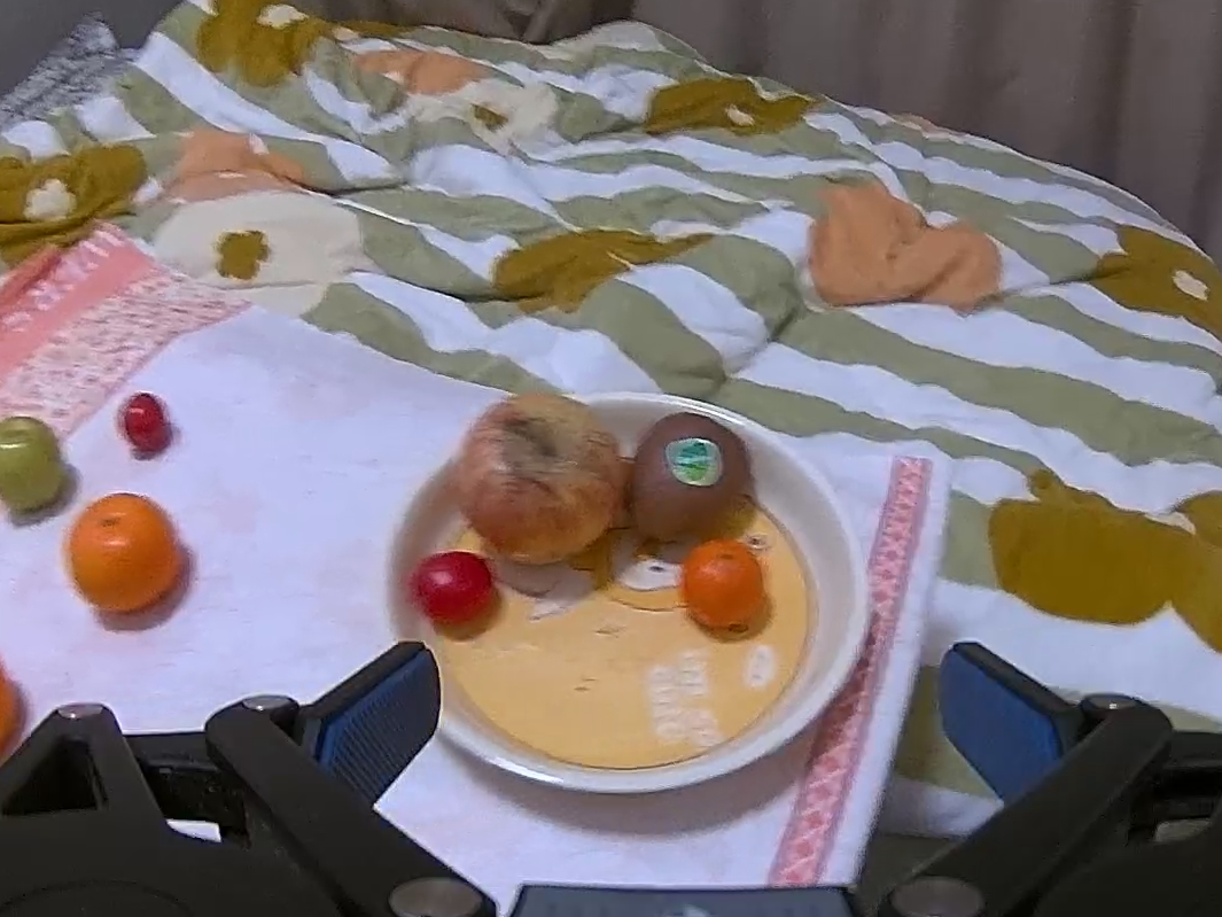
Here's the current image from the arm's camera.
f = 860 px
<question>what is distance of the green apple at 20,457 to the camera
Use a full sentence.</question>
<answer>The z-distance from the camera to the green apple at 20,457 is 13.9 in.</answer>
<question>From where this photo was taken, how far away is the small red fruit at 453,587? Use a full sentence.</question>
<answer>Along the camera's viewing axis, the small red fruit at 453,587 is 13.1 in out.</answer>
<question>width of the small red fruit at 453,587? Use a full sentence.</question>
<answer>The estimated width of the small red fruit at 453,587 is 1.3 in.</answer>
